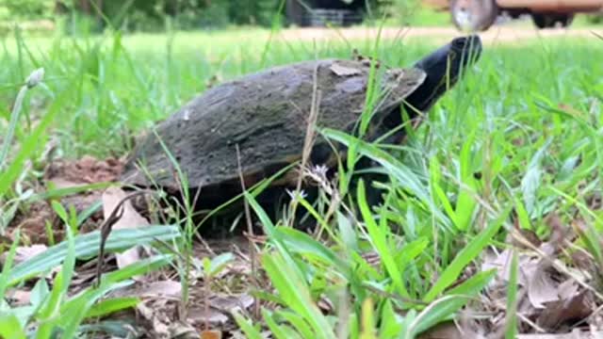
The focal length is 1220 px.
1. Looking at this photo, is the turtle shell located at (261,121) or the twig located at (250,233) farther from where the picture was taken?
The turtle shell
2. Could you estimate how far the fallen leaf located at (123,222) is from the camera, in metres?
Approximately 0.897 m
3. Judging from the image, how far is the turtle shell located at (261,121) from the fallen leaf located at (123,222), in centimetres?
Approximately 15.2 cm
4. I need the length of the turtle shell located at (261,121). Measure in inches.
Approximately 10.1 in
